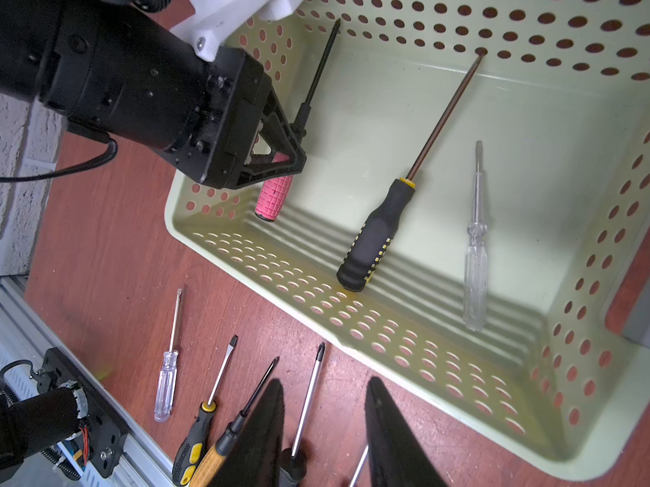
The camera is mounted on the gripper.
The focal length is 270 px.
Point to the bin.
371,333
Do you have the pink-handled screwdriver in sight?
Yes.
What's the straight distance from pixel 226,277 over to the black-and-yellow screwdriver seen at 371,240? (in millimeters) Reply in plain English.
~175 mm
